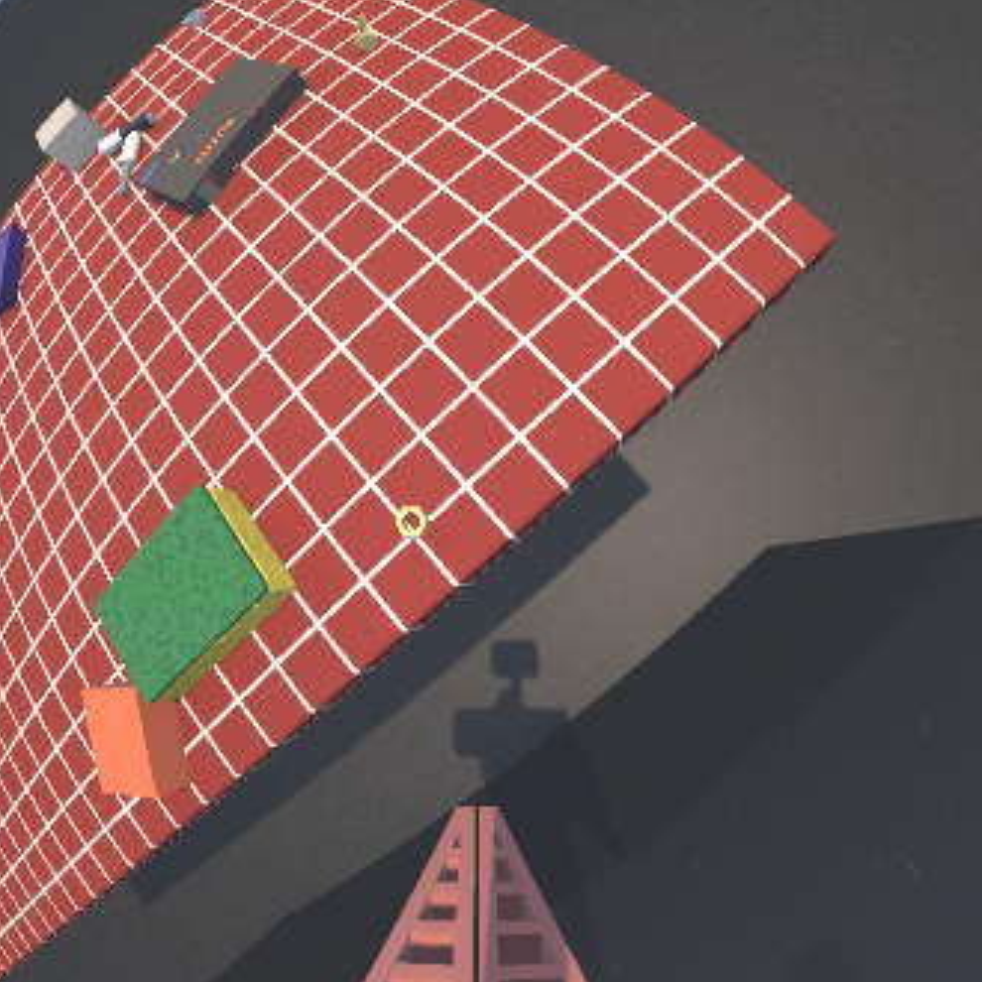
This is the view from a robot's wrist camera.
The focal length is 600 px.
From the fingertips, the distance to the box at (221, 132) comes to 391 mm.
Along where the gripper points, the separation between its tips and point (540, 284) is 173 mm.
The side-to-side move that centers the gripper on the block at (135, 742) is 179 mm to the left.
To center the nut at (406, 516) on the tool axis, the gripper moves 33 mm to the left and 43 mm up.
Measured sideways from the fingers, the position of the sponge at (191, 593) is 135 mm to the left.
